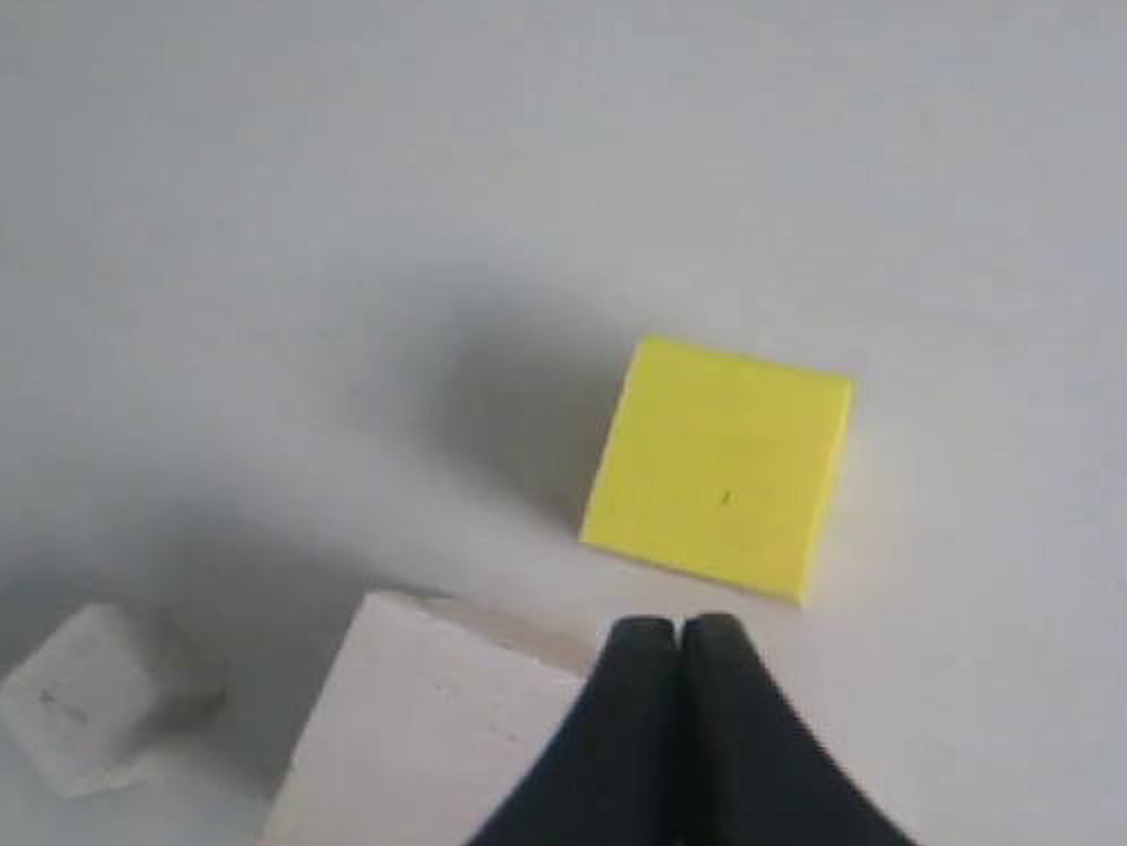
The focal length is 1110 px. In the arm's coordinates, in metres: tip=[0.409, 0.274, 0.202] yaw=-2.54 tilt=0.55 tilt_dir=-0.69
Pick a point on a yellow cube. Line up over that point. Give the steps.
Yellow cube: pixel (716, 473)
Spot straight below the gripper: (771, 628)
Error right in the image ≈ -0.012 m
Error up in the image ≈ 0.041 m
Image right, in the arm's axes = (cos(yaw), sin(yaw)) = (cos(-2.54), sin(-2.54)) = (-0.824, -0.566)
Image up, in the arm's axes = (-sin(yaw), cos(yaw)) = (0.566, -0.824)
Move = error right × image right + error up × image up = -0.012 × (-0.824, -0.566) + 0.041 × (0.566, -0.824) = (0.033, -0.027) m
Goal = tip + move = (0.409, 0.274) + (0.033, -0.027) = (0.442, 0.247) m
Length of the move = √(0.033² + (-0.027)²) = 0.043 m
Lined up before the move (within 0.02 m)? 0.043 ≥ 0.02, so no
